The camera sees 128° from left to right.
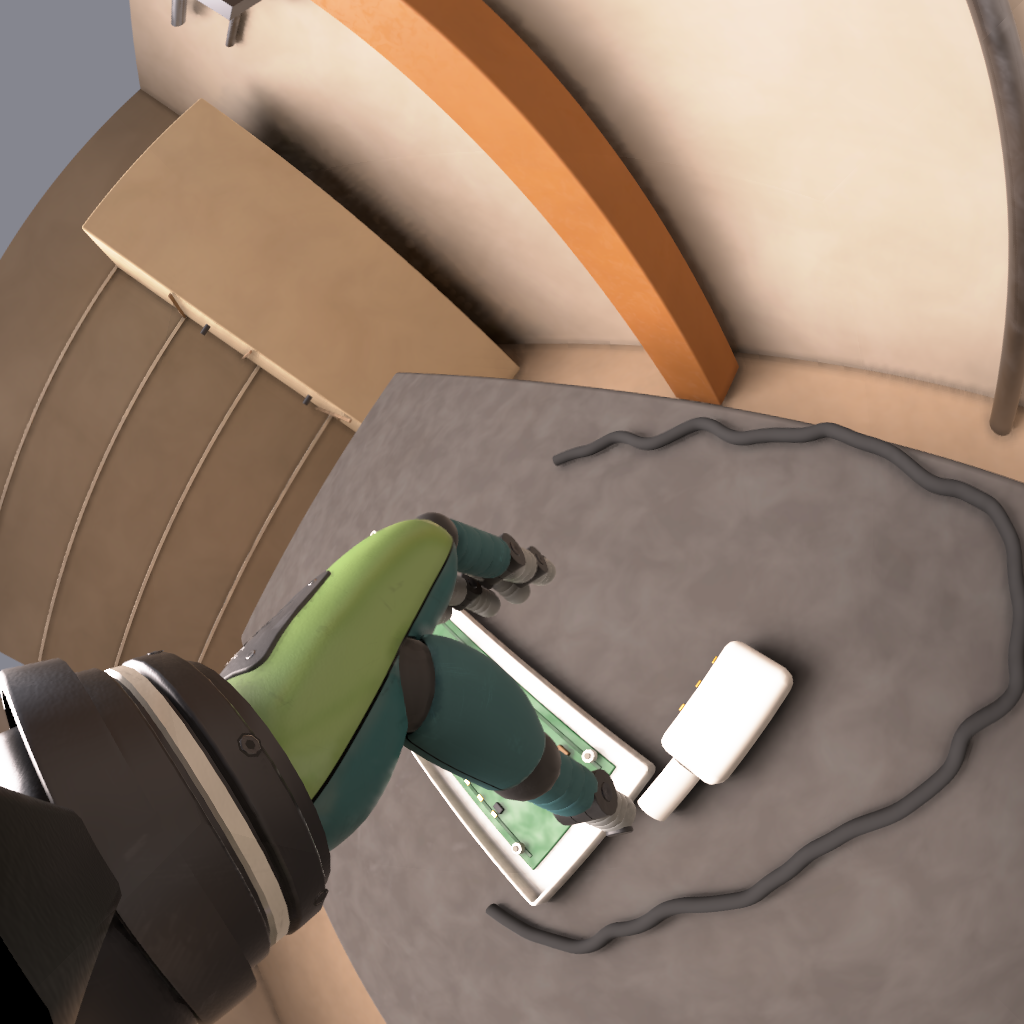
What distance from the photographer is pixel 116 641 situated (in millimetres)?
1905

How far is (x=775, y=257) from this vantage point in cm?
89.6

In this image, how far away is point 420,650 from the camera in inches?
3.81

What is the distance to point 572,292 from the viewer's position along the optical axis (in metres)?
1.599

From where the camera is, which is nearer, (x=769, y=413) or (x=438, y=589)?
(x=438, y=589)

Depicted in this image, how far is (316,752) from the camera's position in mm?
64

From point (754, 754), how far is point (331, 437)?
2545 millimetres

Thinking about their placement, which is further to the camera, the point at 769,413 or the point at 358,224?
the point at 358,224

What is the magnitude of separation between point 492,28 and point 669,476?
96.0 centimetres

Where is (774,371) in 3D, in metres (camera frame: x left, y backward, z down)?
(-0.814, -1.221, -0.436)

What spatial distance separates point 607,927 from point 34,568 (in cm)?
296.2

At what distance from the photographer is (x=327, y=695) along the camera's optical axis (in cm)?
7.3

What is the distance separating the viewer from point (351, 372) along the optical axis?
1.708m

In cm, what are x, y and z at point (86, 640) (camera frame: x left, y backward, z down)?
(246.7, -178.0, 74.5)

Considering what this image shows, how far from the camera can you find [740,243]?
92.9cm

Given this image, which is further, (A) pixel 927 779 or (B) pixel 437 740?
(A) pixel 927 779

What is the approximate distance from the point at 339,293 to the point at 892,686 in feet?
6.278

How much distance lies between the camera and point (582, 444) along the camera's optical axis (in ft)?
1.827

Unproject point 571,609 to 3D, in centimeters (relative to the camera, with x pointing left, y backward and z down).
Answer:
(-6.0, -45.5, 9.8)

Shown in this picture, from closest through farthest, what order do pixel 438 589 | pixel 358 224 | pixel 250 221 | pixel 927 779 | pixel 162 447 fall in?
pixel 438 589, pixel 927 779, pixel 250 221, pixel 358 224, pixel 162 447

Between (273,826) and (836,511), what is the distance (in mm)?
408

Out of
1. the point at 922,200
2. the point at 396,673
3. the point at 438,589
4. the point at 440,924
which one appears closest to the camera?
the point at 396,673

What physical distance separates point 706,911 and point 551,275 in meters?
1.784
